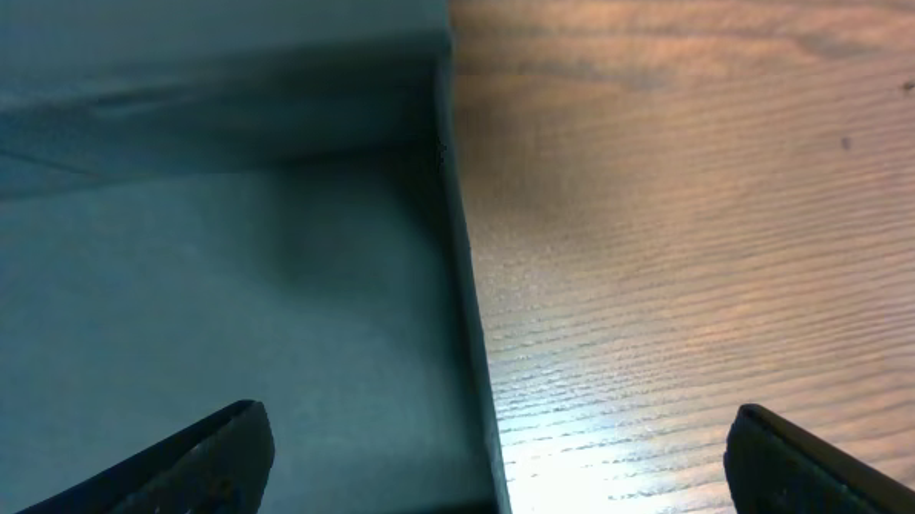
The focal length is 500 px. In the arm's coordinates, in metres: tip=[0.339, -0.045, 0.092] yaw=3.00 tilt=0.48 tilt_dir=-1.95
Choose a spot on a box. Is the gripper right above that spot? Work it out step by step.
Box: pixel (237, 258)
Going straight down, the gripper lands at: (460, 341)
Error right in the image ≈ -0.085 m
Error up in the image ≈ 0.032 m
Image right, in the arm's axes = (cos(yaw), sin(yaw)) = (cos(3.00), sin(3.00)) = (-0.990, 0.141)
Image up, in the arm's axes = (-sin(yaw), cos(yaw)) = (-0.141, -0.990)
Move = error right × image right + error up × image up = -0.085 × (-0.990, 0.141) + 0.032 × (-0.141, -0.990) = (0.080, -0.044) m
Target = tip + move = (0.339, -0.045) + (0.080, -0.044) = (0.419, -0.089) m
Distance to move = √(0.080² + (-0.044)²) = 0.091 m
Lined up (within 0.02 m)? 0.091 ≥ 0.02, so no
